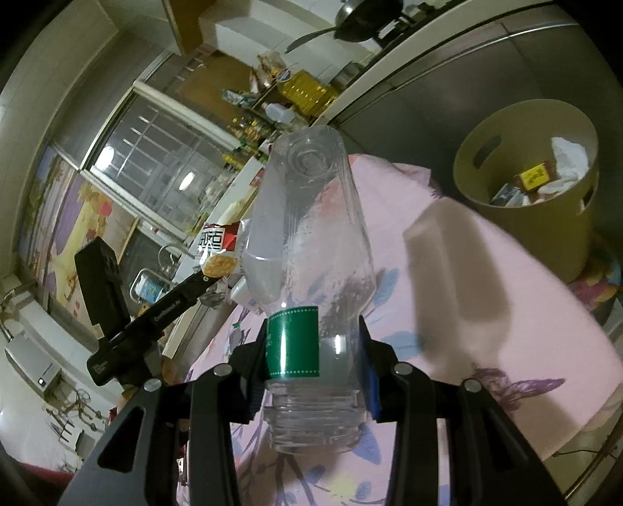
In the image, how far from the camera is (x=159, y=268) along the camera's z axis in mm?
1260

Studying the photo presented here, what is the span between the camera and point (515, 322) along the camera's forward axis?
10.8 cm

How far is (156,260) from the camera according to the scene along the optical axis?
1.328 m

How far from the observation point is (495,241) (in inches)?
5.51

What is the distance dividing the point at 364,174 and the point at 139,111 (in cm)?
180.9

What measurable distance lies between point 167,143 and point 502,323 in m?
1.851

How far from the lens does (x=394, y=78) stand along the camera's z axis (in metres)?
0.444

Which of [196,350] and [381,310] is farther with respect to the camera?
[196,350]

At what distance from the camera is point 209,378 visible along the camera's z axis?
71 millimetres

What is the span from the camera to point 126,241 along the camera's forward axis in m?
1.216

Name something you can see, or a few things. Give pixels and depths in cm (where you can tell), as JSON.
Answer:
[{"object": "bottle", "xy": [308, 249], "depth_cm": 10.6}, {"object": "bin", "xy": [526, 187]}]

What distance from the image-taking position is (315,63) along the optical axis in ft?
3.147

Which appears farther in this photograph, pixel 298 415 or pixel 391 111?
pixel 391 111

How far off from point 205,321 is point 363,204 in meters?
0.827

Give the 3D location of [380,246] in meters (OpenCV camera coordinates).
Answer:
(0.077, -0.022, 0.269)

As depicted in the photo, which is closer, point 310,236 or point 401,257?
point 310,236

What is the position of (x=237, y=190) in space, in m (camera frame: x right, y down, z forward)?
(-0.442, -0.434, 1.293)

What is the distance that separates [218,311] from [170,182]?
1.036 meters
